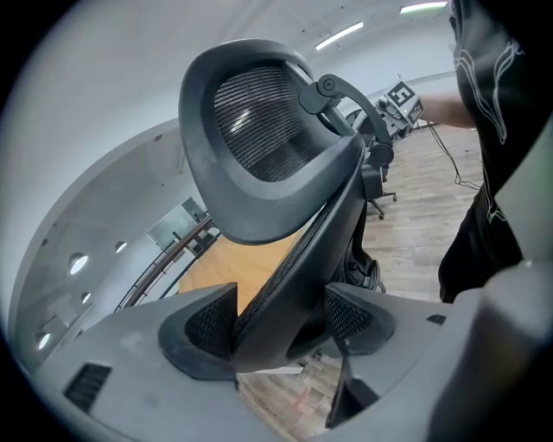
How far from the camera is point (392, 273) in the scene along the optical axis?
0.788 metres

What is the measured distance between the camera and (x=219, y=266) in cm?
82.0

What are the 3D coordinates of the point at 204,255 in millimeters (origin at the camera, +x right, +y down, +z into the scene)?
(-749, 355, 1199)

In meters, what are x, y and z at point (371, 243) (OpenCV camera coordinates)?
(0.916, 0.225, 1.117)

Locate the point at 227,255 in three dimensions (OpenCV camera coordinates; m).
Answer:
(-0.358, 0.254, 0.873)

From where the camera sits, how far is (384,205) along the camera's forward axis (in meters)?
1.356

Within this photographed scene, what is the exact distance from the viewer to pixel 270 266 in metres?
0.546

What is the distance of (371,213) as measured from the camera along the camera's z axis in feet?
4.576

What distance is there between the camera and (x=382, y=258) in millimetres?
931

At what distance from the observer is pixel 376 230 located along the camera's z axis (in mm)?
1186

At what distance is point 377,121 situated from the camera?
8.53 inches

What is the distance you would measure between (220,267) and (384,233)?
4.875ft

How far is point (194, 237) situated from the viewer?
1218 millimetres
